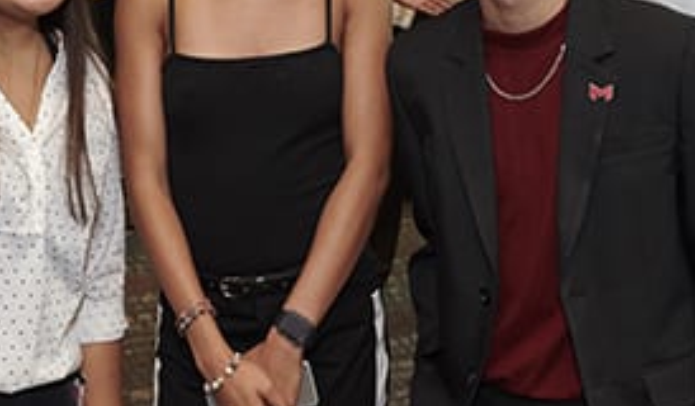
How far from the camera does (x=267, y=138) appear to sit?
227 cm

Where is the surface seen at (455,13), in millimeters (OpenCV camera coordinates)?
(141, -248, 2077)

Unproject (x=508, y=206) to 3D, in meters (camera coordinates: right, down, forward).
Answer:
(0.20, 0.00, 2.00)

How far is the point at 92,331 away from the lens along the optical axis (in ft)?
6.80

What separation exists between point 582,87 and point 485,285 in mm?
272

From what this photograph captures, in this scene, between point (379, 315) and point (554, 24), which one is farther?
point (379, 315)

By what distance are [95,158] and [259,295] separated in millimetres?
400

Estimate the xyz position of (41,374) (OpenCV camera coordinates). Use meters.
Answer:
(-0.38, 0.21, 1.95)

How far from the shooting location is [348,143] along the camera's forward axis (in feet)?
7.50

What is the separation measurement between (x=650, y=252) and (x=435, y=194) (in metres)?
0.27

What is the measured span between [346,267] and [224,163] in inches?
9.0

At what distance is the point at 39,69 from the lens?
1961 millimetres

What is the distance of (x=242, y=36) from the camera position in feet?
7.48

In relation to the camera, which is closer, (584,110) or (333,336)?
(584,110)

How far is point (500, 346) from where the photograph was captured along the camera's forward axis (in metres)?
2.04

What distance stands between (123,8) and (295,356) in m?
0.57

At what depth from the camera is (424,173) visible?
2.08 meters

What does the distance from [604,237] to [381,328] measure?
580 millimetres

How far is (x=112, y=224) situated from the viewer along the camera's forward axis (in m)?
2.06

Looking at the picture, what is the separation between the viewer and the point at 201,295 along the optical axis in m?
2.27
